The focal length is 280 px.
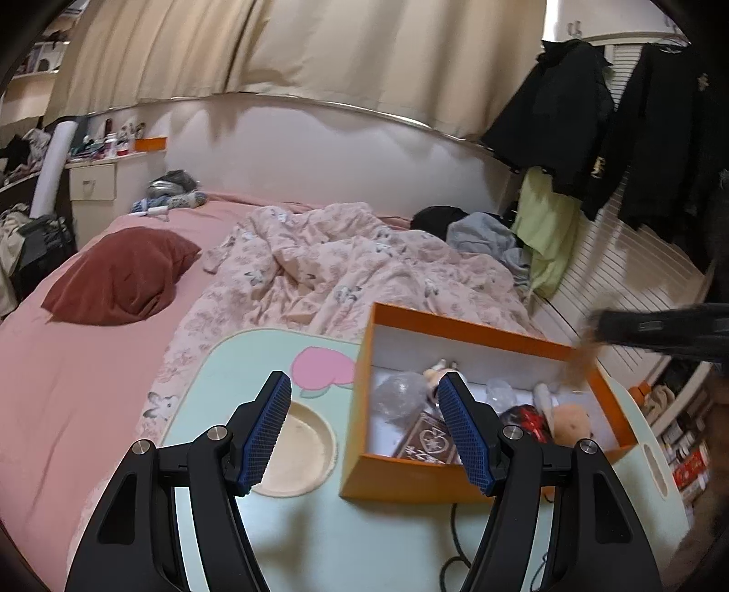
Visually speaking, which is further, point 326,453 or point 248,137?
point 248,137

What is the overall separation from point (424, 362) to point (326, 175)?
124.7 cm

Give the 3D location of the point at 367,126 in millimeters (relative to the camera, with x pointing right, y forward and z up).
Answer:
(27, 1130, 843)

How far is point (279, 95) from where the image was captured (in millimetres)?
1002

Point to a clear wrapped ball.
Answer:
(401, 396)

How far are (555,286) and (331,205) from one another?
3.055 feet

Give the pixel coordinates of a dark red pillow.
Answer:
(119, 273)

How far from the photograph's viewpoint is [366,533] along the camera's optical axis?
0.412ft

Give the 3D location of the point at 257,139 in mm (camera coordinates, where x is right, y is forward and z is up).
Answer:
(-508, 1122, 807)

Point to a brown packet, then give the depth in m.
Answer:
(428,442), 0.171 m

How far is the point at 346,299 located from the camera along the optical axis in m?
0.58

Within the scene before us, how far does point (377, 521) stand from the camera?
0.438ft

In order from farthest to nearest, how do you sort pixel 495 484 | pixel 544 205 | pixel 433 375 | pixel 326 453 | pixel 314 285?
pixel 544 205, pixel 314 285, pixel 433 375, pixel 326 453, pixel 495 484

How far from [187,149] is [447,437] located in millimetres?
1603

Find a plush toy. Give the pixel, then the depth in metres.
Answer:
(570, 419), 0.194 metres

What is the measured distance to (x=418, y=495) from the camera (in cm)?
13.7

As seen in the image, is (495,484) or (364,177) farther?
(364,177)

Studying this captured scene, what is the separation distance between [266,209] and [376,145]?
2.156ft

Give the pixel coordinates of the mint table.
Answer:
(319,538)

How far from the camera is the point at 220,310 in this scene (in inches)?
20.40

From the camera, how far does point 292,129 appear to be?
1.11 metres

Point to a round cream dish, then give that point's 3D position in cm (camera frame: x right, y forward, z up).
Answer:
(296,449), at (-4.5, 17.4, -10.0)

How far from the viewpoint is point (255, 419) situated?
0.08 m
